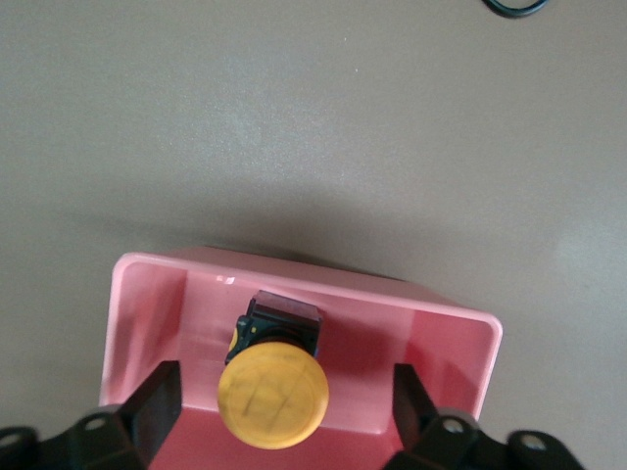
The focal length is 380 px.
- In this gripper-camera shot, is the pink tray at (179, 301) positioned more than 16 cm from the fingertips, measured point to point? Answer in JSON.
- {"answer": false}
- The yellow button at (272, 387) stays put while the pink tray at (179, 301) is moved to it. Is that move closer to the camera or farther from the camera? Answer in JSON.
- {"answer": "closer"}
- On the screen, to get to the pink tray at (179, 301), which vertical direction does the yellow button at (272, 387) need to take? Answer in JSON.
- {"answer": "up"}
